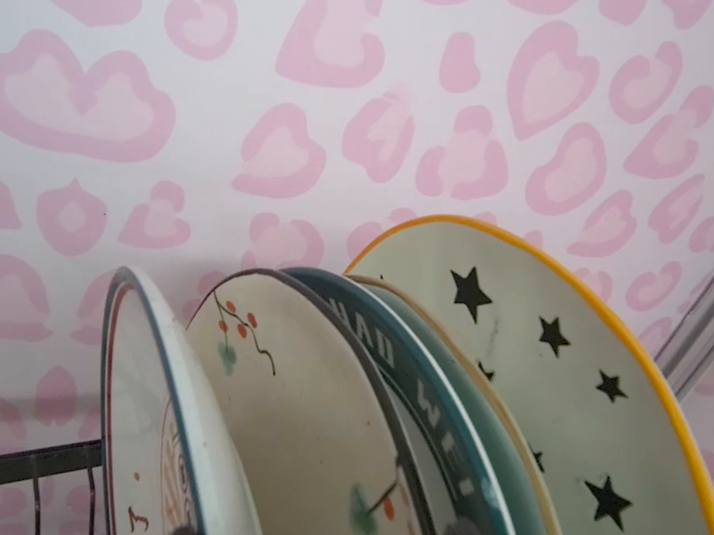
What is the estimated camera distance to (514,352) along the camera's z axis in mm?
204

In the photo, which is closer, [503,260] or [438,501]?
[438,501]

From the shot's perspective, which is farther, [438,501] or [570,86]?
[570,86]

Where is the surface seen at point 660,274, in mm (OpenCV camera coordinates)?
(291, 5, 527)

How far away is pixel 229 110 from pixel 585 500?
264mm

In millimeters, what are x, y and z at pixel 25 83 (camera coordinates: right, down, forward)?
(-184, -95, 271)

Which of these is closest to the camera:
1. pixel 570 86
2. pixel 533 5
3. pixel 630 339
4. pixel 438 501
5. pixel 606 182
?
pixel 438 501

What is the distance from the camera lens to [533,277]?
0.19 meters

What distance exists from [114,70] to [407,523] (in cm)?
27.2

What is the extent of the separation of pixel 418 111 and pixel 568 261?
0.694 ft

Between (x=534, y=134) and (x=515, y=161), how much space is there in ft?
0.07

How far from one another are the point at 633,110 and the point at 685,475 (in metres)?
0.34

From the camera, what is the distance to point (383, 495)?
135 mm

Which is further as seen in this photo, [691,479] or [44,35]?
[44,35]

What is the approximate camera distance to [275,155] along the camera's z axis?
341 mm

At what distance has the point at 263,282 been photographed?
18.4 cm

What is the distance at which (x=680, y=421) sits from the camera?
0.484 feet

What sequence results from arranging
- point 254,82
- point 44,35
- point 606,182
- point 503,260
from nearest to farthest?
point 503,260 < point 44,35 < point 254,82 < point 606,182

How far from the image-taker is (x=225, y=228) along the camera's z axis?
354mm

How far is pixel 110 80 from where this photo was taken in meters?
0.28

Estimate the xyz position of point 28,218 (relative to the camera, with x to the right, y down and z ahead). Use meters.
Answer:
(-0.204, -0.029, 0.306)

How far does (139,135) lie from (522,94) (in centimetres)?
26.5

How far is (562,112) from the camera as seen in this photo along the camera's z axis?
40.0 cm
